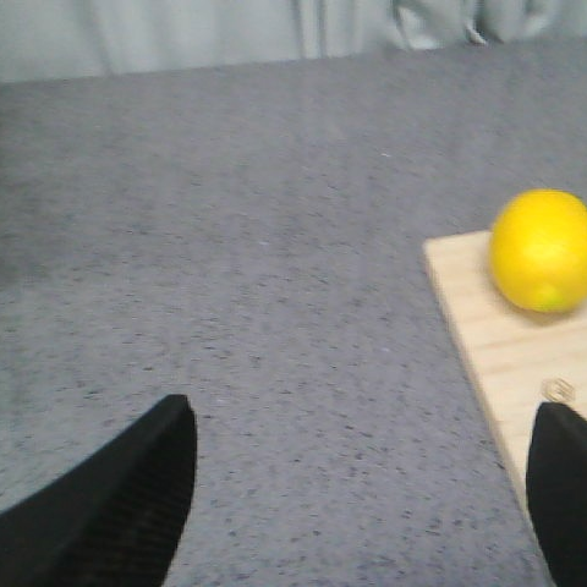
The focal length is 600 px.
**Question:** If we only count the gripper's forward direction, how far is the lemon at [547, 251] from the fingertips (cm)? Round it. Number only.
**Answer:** 22

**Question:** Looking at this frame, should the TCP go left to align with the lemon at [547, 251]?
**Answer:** No

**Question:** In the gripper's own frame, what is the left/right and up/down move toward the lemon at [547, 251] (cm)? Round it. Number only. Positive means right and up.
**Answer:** (10, -4)

